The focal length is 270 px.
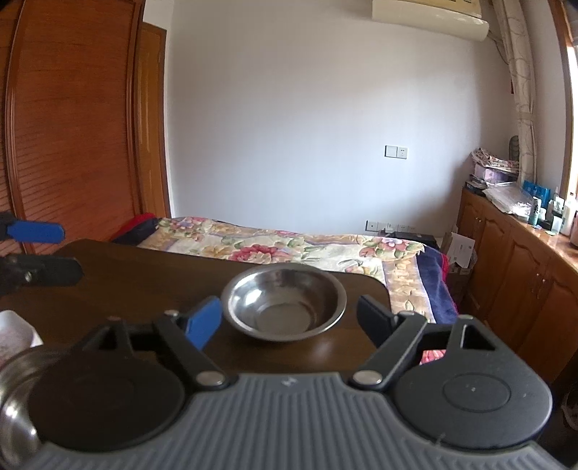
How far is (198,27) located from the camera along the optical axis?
1.62 meters

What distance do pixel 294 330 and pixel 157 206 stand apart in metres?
2.16

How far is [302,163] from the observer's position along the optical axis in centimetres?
190.2

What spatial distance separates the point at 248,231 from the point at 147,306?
109.8cm

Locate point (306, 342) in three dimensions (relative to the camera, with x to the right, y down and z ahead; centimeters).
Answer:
(1.5, 10.3, 25.8)

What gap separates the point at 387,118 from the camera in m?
1.63

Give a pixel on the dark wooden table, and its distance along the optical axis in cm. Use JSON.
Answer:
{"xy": [137, 278], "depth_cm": 35.2}

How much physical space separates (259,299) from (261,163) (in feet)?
5.91

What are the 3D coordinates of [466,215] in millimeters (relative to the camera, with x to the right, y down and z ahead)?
(1216, -174, 1569)

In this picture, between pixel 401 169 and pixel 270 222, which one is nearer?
pixel 401 169

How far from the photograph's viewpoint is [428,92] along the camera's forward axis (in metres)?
1.48

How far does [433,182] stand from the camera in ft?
5.59

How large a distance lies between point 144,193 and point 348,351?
1.35 metres

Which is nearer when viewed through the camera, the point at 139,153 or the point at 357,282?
the point at 357,282

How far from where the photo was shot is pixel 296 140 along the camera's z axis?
1844 millimetres

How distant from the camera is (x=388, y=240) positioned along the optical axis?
4.022 ft

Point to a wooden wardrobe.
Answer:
[72, 127]

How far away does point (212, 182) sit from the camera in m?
2.12

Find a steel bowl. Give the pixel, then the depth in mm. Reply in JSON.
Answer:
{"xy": [283, 302], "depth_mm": 303}

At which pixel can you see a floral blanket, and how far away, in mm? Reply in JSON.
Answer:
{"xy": [289, 246], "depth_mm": 1239}

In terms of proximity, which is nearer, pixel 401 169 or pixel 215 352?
pixel 215 352
